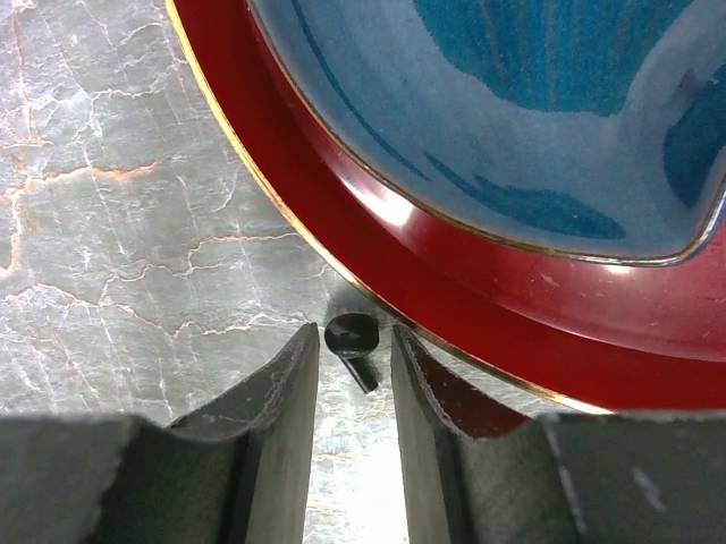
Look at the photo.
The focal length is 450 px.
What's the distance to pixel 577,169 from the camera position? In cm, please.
9.3 cm
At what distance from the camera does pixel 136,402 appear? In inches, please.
8.0 in
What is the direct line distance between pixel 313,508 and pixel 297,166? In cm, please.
14.4 cm
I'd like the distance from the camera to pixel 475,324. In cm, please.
12.5 cm
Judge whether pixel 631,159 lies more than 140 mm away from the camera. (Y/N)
N
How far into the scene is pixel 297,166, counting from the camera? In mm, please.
129 mm
